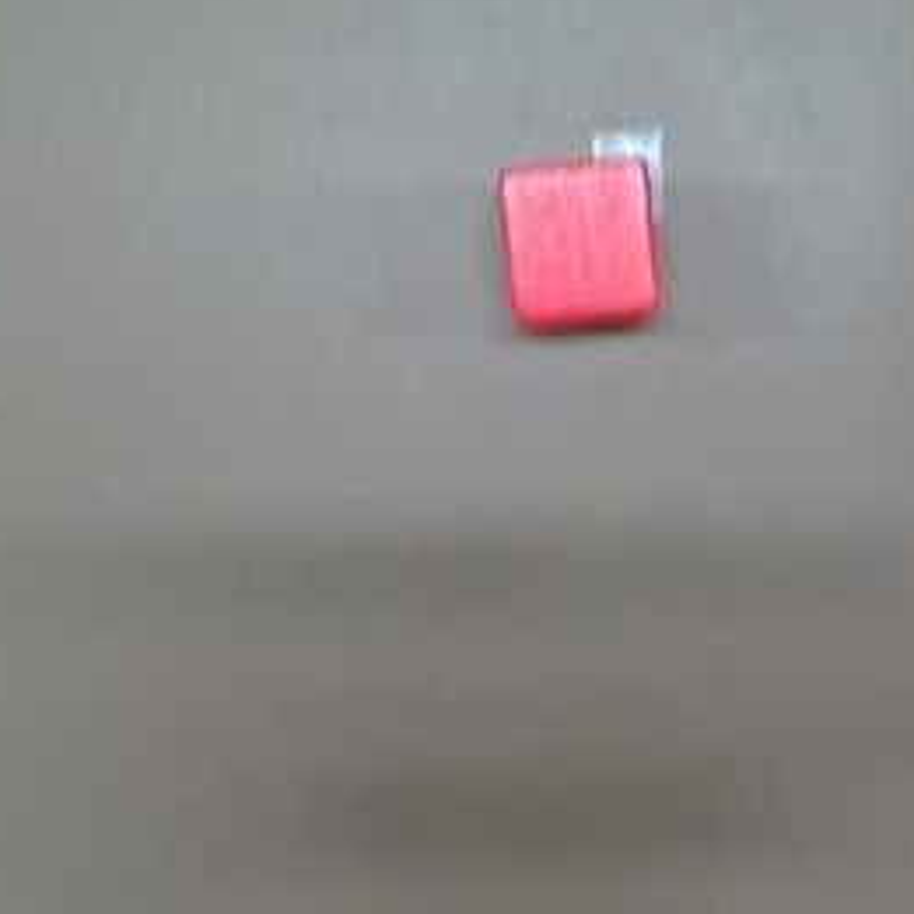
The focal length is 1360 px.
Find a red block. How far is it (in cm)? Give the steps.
Position in the image: (579, 215)
Edge pixels: (572, 162), (587, 326)
Apparent span = sqrt((587 - 572)^2 + (326 - 162)^2) = 165 px
Physical span ≈ 5.2 cm
Depth = focal length * physical span / apparent span = 1360 * 5.2 / 165 = 42.9 cm
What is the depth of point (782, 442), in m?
0.507
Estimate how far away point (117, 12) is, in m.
0.466
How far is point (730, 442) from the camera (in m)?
0.507
